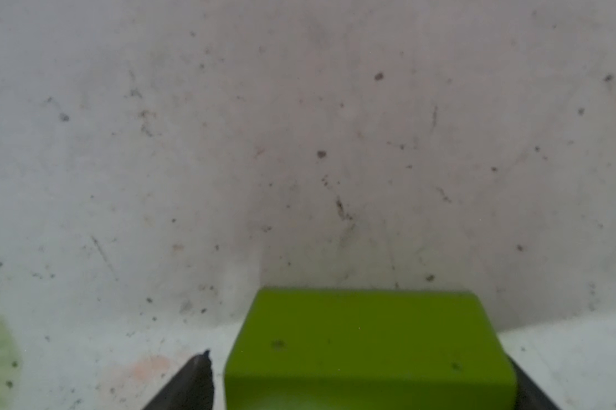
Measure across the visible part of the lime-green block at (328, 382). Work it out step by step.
Physical size: about 6.0 cm
Opposite edges: (225, 382), (515, 382)
Apparent size = 515 - 225 = 290 px
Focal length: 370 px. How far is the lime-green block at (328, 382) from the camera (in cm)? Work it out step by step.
Depth = focal length * physical size / apparent size = 370 * 6.0 / 290 = 7.7 cm
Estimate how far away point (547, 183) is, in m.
0.10
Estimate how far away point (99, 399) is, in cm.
11.7
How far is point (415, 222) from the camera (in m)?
0.10
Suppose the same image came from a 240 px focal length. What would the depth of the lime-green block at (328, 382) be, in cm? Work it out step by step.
Depth = focal length * physical size / apparent size = 240 * 6.0 / 290 = 5.0 cm
